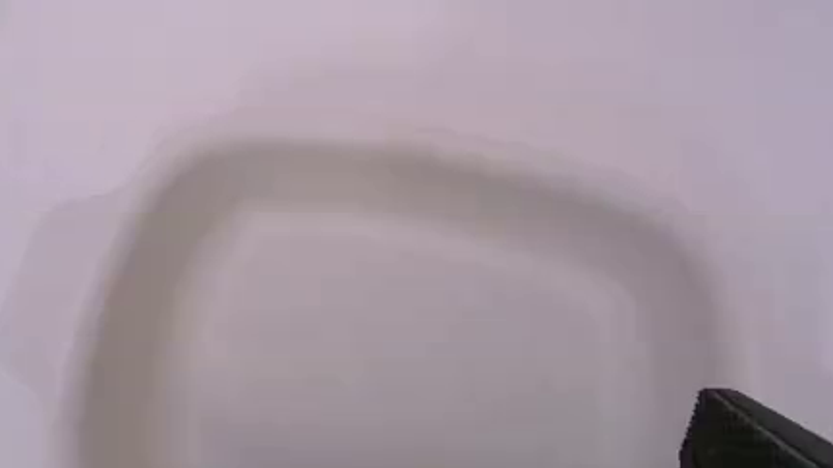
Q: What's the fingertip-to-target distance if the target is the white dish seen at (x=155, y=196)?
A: approximately 16.9 cm
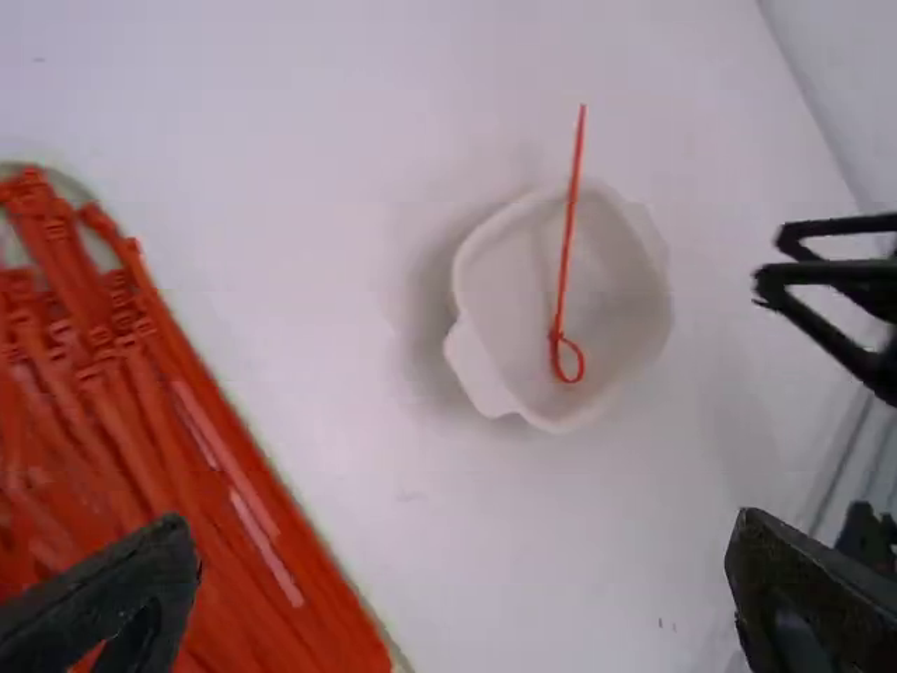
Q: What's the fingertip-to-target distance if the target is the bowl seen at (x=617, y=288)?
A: approximately 38.5 cm
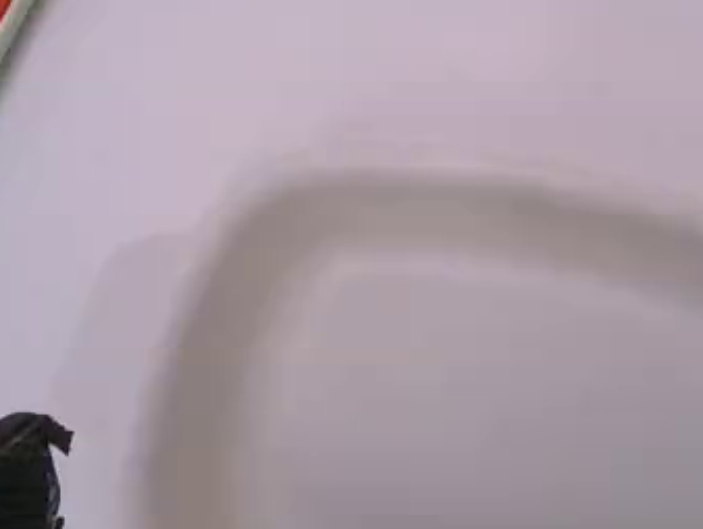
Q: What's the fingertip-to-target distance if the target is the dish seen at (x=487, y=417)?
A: approximately 16.5 cm
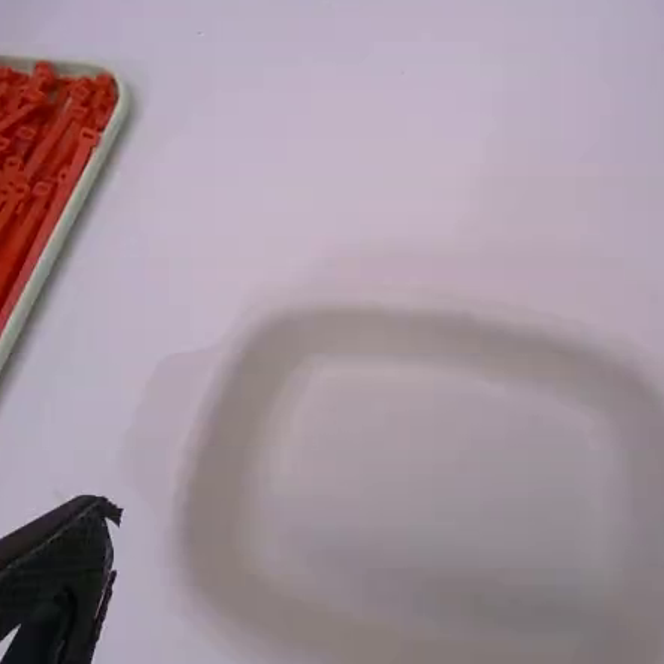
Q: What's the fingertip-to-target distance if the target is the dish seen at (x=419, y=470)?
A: approximately 16.2 cm
